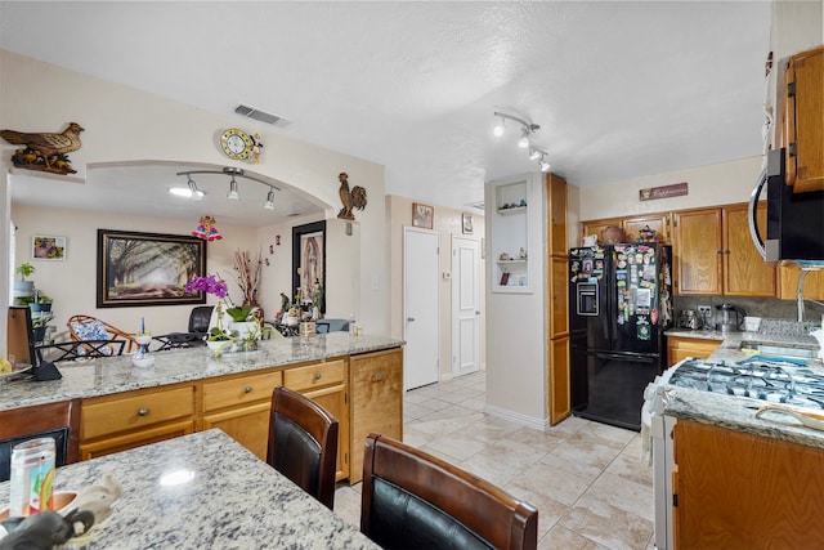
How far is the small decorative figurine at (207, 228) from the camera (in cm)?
321.8
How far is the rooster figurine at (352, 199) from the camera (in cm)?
297.9
